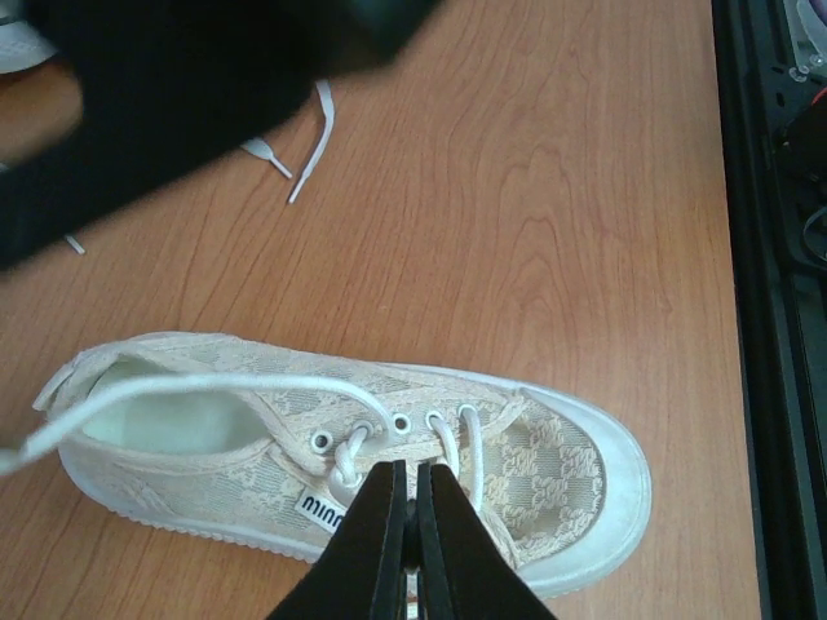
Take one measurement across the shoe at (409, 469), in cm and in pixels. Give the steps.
Real span ~ 22.6 cm
Edges: (46, 413), (649, 507)
Span in pixels = sqrt((649 - 46)**2 + (507 - 413)**2) = 610 px
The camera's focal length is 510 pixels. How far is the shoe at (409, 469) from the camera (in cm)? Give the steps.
Depth = focal length * real span / span in pixels = 510 * 22.6 / 610 = 18.9 cm
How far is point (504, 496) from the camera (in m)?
0.219
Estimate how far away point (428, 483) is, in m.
0.083
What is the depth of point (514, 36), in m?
0.391
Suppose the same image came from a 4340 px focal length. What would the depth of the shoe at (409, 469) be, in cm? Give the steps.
Depth = focal length * real span / span in pixels = 4340 * 22.6 / 610 = 160.8 cm
